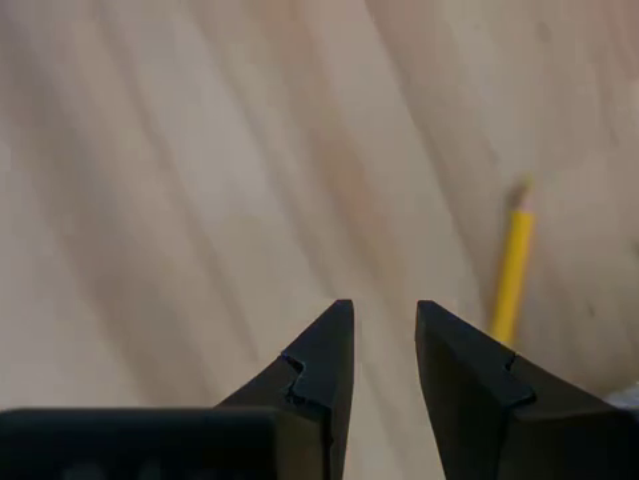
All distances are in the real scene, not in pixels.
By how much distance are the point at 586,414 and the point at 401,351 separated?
135mm

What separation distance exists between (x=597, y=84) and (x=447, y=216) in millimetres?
73

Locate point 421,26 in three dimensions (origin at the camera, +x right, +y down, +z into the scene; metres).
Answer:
(0.037, -0.077, 0.153)

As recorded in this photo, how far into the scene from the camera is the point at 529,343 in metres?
0.171

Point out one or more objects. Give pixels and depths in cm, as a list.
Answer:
- yellow pencil [510,272]: 16.4 cm

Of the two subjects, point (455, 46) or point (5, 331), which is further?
point (5, 331)

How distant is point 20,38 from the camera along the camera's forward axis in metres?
0.162

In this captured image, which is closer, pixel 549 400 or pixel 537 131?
pixel 549 400

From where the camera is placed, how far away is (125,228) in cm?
17.2

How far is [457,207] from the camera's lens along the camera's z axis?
0.537 feet

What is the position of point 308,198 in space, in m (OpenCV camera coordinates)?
(-0.004, -0.016, 0.166)

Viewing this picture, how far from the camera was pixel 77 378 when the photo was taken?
0.602 feet

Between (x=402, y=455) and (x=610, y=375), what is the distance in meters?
0.094

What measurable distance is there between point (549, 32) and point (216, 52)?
4.77 inches

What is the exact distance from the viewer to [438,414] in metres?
0.086

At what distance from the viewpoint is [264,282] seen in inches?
6.80

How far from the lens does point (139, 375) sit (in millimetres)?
182
